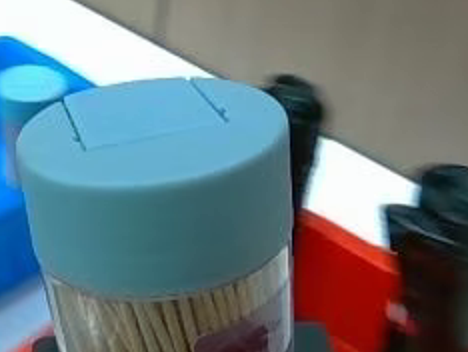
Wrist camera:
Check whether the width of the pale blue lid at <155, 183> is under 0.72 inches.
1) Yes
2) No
2) No
